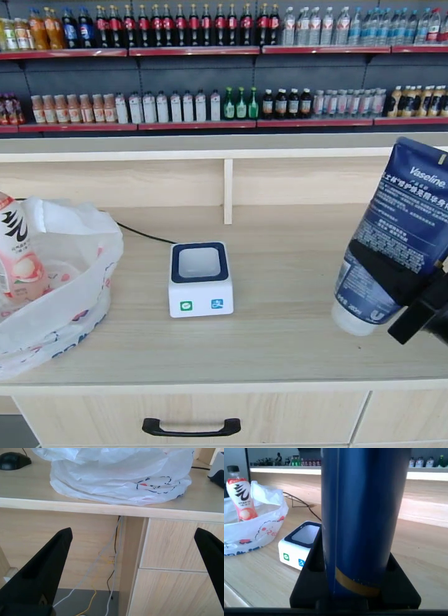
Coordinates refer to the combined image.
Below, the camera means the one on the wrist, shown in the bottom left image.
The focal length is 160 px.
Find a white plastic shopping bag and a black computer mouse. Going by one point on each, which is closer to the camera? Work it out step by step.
White plastic shopping bag: at (118, 472), depth ≈ 23.2 cm
Black computer mouse: at (14, 460), depth ≈ 38.0 cm
Depths: 23.2 < 38.0
Answer: white plastic shopping bag
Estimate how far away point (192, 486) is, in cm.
36.1
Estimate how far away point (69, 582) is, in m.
1.128
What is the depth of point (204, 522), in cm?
29.0
